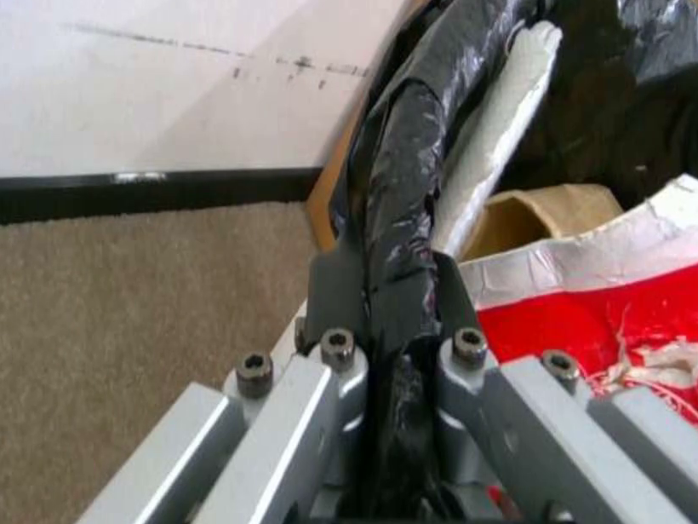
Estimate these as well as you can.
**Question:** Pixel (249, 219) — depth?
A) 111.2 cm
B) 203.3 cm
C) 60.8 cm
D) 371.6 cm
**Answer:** C

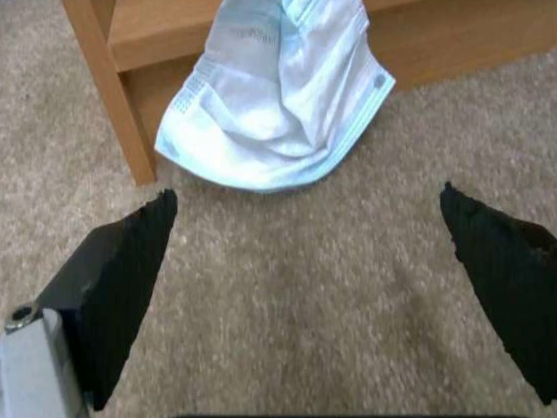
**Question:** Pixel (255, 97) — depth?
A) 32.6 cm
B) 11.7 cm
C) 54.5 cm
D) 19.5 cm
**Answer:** D

